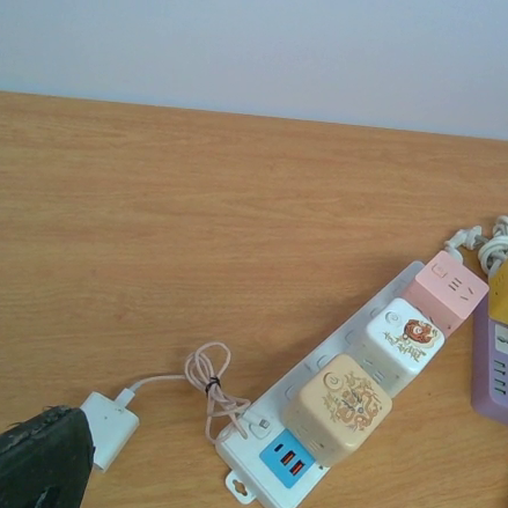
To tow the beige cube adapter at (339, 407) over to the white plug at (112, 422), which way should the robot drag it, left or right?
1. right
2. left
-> 2
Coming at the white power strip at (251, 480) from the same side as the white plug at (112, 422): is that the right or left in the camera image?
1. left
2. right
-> 1
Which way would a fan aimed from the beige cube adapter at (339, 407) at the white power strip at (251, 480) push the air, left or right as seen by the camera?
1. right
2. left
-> 2
